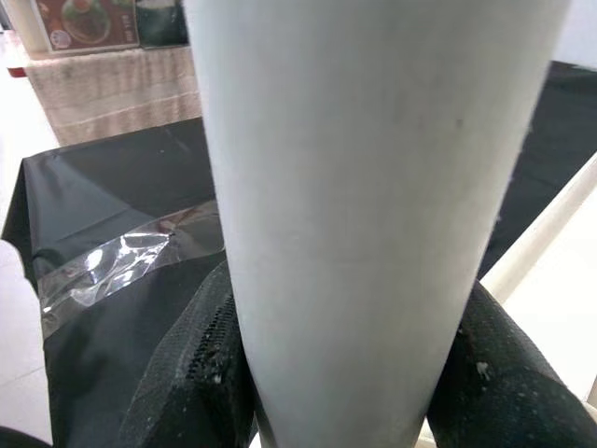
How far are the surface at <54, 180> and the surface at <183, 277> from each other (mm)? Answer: 206
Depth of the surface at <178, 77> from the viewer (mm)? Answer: 793
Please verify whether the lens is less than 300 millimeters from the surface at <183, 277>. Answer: yes
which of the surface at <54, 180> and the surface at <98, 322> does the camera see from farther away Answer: surface at <54, 180>
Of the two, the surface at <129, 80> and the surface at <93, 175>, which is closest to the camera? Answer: surface at <93, 175>
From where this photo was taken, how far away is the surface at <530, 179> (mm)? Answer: 350
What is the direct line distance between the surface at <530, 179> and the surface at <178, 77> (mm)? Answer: 697
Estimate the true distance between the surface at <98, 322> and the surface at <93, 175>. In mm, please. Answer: 196
